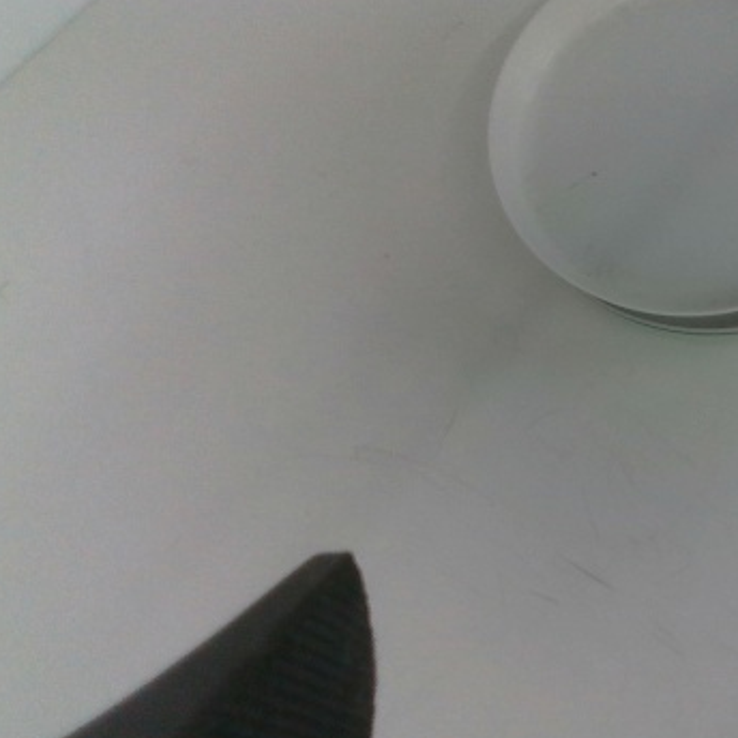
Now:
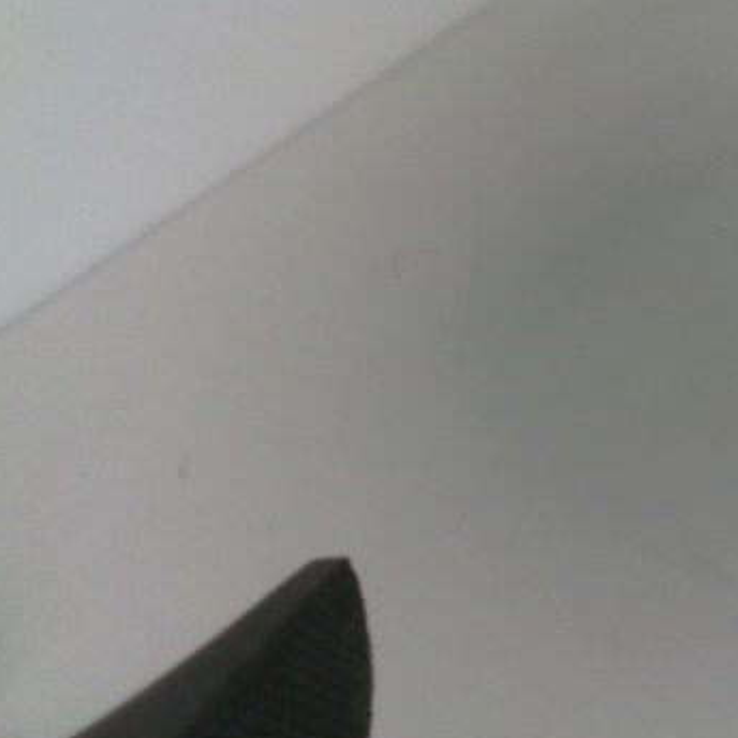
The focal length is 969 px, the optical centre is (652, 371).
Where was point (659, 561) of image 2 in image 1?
[314, 483]
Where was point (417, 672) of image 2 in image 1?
[94, 672]
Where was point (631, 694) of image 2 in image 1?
hidden
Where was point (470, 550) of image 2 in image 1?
[125, 541]
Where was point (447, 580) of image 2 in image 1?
[106, 577]
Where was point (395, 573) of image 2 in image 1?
[51, 590]
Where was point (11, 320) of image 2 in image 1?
out of view
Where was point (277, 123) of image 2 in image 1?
out of view
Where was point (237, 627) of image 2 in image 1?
on the gripper
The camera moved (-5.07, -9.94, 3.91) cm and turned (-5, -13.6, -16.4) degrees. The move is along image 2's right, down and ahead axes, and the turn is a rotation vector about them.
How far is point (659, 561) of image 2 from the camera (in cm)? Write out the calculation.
In image 1: (314, 483)
Lens distortion: small
Corrected for the turn = (314, 483) rotated by (5, 13.6, 16.4) degrees = (549, 332)
Disparity in y = 332 - 561 = -229 px
Pixels from centre = 332 - 371 = -39 px
Depth = (focal length * move down - pixels from centre * move ahead) / disparity = (969 * (-9.94) - (-39) * 3.91) / (-229) = (-9631.86 - (-152.49)) / (-229) = -9479.37 / (-229) = 41.4 cm
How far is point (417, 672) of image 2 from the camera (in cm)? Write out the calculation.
In image 1: (94, 672)
Lens distortion: small
Corrected for the turn = (94, 672) rotated by (5, 13.6, 16.4) degrees = (330, 438)
Disparity in y = 438 - 672 = -234 px
Pixels from centre = 438 - 371 = 67 px
Depth = (focal length * move down - pixels from centre * move ahead) / disparity = (969 * (-9.94) - 67 * 3.91) / (-234) = (-9631.86 - 261.97) / (-234) = -9893.83 / (-234) = 42.3 cm
